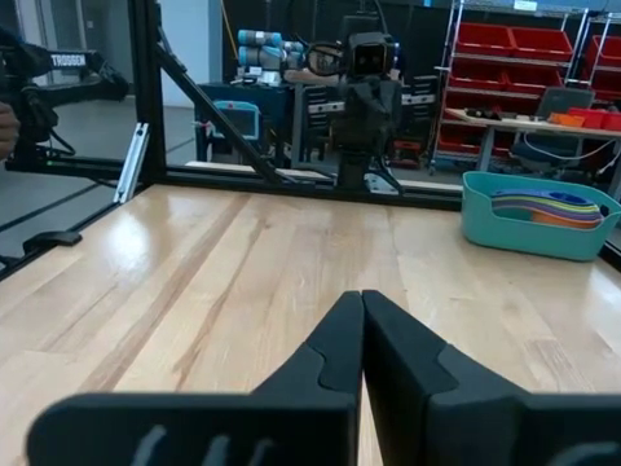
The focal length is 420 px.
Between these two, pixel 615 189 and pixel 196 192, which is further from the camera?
pixel 615 189

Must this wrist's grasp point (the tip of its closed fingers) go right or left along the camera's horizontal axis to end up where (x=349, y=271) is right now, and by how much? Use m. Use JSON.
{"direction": "right", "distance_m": 0.034}

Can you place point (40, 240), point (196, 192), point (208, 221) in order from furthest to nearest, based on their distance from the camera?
point (196, 192), point (208, 221), point (40, 240)

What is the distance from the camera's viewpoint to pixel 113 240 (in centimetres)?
52.6

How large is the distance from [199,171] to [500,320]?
57.8 centimetres

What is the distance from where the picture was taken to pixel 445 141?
3.91 m

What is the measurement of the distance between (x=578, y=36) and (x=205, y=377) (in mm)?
4911

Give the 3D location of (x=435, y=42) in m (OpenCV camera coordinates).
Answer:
(1.214, -1.854, 4.029)

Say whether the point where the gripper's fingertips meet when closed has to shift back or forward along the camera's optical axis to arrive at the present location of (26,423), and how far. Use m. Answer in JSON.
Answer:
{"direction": "forward", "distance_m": 0.158}

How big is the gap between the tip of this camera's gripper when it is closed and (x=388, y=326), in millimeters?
28

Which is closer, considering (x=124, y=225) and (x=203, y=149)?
(x=124, y=225)

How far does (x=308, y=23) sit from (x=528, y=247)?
4.10m

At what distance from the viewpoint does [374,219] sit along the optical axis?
26.04 inches

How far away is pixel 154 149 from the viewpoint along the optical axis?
2.387 feet

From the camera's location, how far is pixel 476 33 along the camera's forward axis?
12.962ft

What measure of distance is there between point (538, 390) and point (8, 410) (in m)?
0.38

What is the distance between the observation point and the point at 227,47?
4251 mm

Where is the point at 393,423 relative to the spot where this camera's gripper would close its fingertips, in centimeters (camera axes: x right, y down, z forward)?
(0.2, 1.5, -3.5)

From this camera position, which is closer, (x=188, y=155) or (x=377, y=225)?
(x=377, y=225)

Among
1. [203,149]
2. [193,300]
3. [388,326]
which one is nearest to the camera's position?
[388,326]

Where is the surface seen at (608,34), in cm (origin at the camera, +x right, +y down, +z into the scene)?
(288.8, -192.3, 396.5)

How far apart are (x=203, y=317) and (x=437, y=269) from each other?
0.937 feet

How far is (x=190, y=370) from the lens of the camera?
1.057ft

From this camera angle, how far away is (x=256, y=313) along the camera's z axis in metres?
0.40

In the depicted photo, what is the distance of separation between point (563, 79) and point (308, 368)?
16.219 ft

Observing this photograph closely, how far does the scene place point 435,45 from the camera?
4041 mm

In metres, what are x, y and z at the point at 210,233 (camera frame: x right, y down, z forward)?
(-0.135, 0.001, 0.568)
